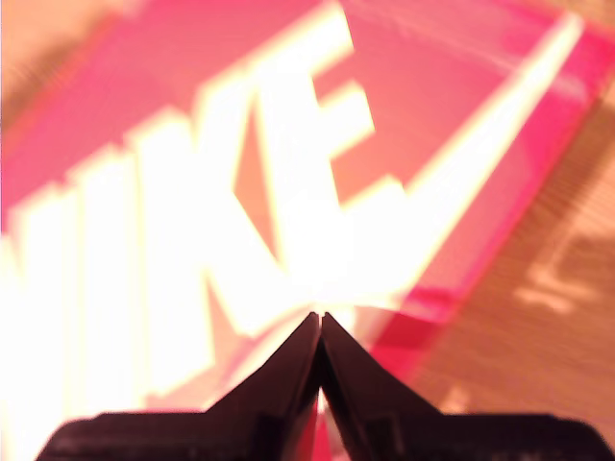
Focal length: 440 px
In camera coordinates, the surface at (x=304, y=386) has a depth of 90 millimeters.
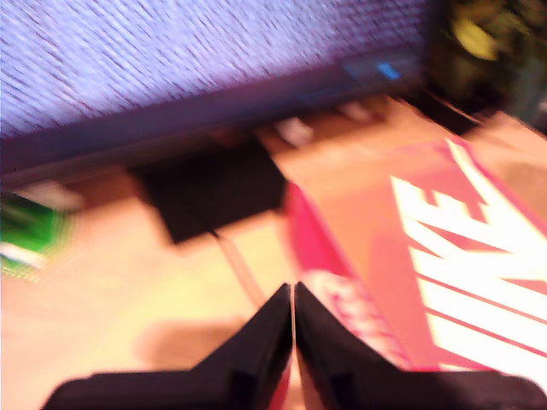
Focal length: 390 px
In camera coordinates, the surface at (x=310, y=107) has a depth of 429 millimeters.
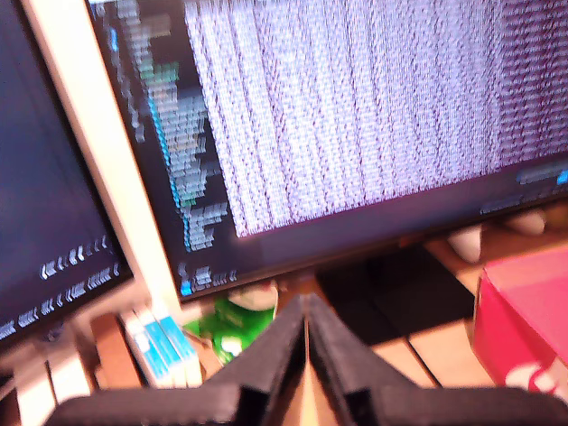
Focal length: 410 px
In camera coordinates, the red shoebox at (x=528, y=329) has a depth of 365 millimeters.
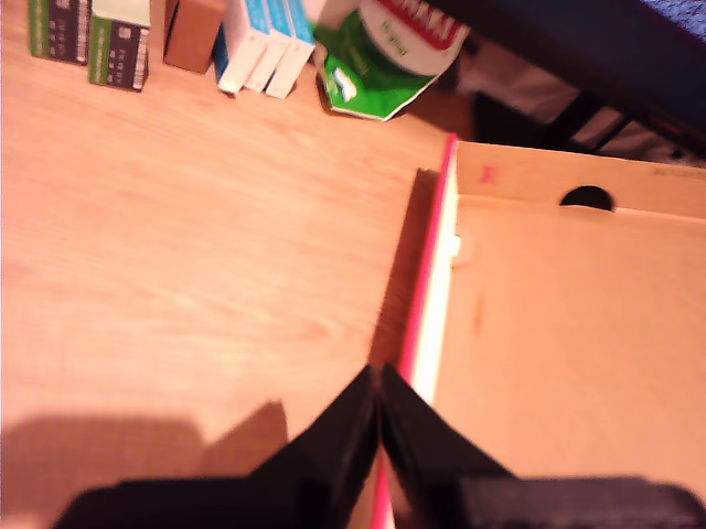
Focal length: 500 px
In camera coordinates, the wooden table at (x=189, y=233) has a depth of 294 millimeters.
